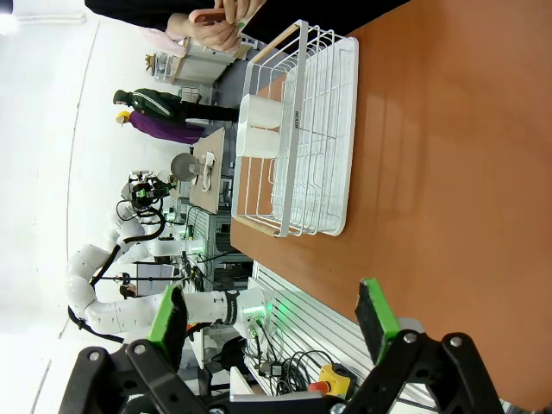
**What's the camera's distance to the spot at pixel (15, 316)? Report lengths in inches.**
approx. 154.1 in

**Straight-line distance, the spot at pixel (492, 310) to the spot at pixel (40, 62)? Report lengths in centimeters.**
approx. 657.0 cm

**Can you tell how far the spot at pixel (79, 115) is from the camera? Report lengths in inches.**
approx. 179.7 in

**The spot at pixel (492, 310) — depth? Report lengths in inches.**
approx. 12.3 in

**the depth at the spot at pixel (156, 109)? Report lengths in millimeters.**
approx. 3918 mm

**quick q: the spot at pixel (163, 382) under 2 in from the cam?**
no

